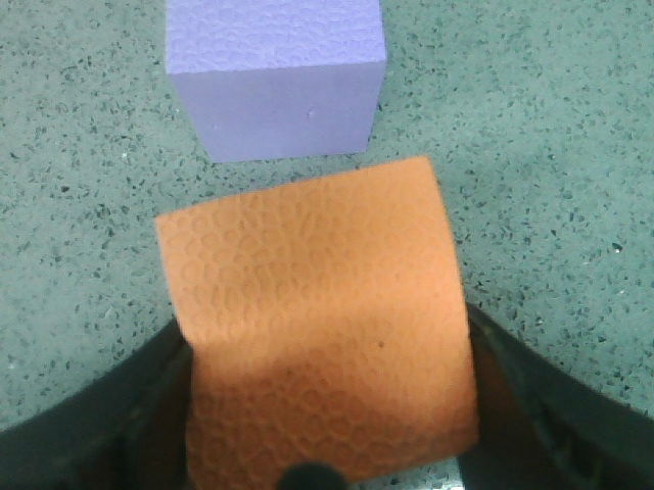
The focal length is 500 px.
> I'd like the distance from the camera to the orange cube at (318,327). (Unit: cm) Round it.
9 cm or so.
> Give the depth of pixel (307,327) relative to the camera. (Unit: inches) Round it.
Close to 4 in.
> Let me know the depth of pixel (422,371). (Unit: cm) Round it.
About 10 cm.
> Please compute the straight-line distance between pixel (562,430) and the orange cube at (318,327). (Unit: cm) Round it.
About 4 cm, straight-line.
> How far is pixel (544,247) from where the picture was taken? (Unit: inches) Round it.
7 in or so.
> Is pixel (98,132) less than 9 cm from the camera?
Nope.
